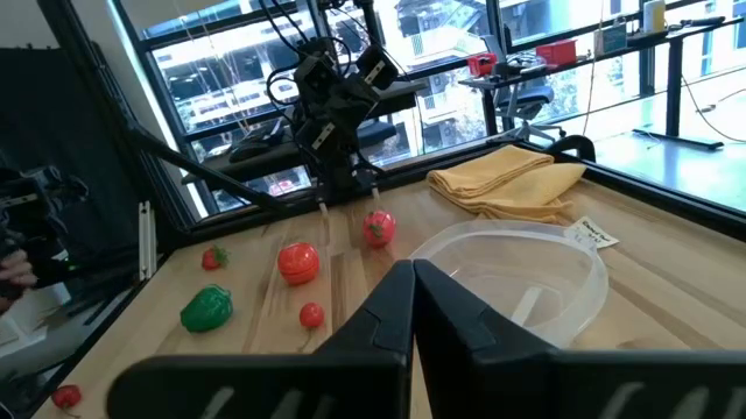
Input: To reach the tomato at column 379, row 222, does the green pepper at column 208, row 310 need to go left or right, judging by the image?
Output: Right
Input: Up or down: where is the green pepper at column 208, row 310 in the image relative to the tomato at column 379, row 222?
Output: Down
Input: Is the width of the tomato at column 379, row 222 shorter than 0.02 m? Return a boolean.
Output: False
